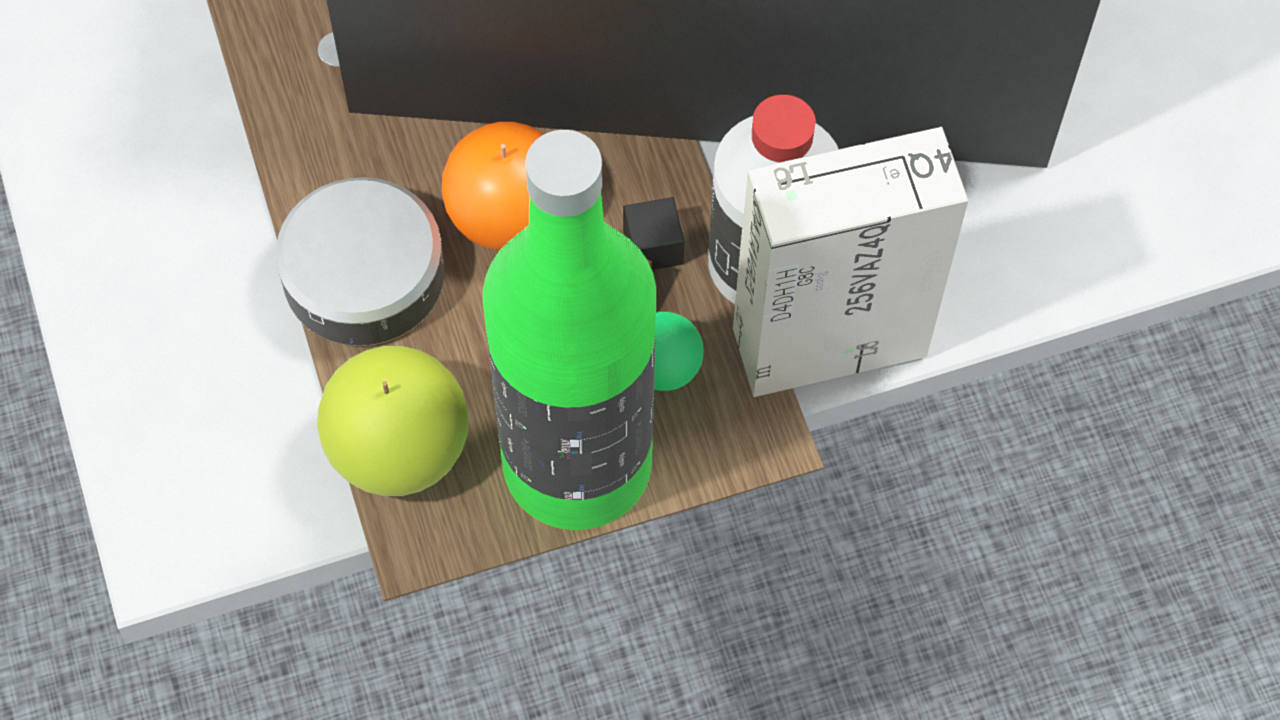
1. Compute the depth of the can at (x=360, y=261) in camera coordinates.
1.22 m
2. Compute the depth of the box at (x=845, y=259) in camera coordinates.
1.11 m
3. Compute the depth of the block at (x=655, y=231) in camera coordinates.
1.24 m
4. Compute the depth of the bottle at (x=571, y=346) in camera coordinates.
1.02 m
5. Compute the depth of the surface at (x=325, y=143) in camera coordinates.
1.29 m
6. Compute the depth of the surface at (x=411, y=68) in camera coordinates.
1.25 m
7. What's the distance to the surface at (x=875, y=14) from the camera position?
1.17 m
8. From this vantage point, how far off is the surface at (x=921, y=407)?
2.21 m
